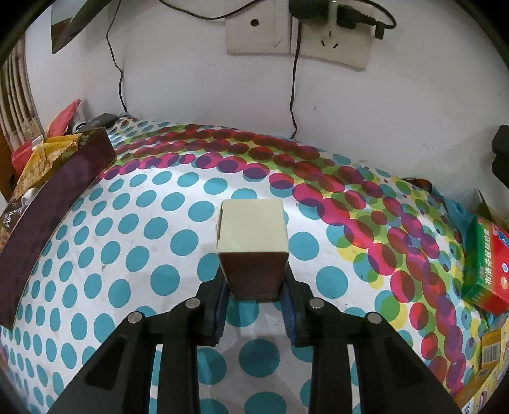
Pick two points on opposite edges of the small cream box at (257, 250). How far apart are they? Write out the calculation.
Physical size ≈ 2.7 cm
Edges: (216, 250), (289, 250)
Size in the image = 289 - 216 = 73 px
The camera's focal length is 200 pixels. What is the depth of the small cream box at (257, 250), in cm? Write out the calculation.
Distance from the camera = focal length · physical size / size in the image = 200 · 2.7 / 73 = 7.4 cm
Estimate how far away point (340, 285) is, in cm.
12.4
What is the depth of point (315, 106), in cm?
20.4
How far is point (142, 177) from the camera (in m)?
0.209
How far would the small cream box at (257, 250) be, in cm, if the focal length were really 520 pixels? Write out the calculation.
Distance from the camera = focal length · physical size / size in the image = 520 · 2.7 / 73 = 19.2 cm
